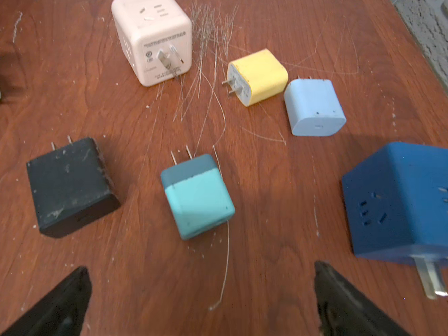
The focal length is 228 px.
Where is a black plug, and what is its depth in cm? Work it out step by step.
Position in the image: (70, 189)
Opposite edges: (53, 150), (83, 226)
Size in pixels = √((83 − 53)² + (226 − 150)²) = 82 px
True size ≈ 5.4 cm
Depth = focal length × true size / size in pixels = 228 × 5.4 / 82 = 15.0 cm
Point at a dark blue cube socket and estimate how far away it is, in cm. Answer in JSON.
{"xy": [432, 203], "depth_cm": 12.6}
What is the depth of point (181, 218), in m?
0.150
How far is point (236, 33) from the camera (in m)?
0.267
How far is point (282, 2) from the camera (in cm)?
30.4
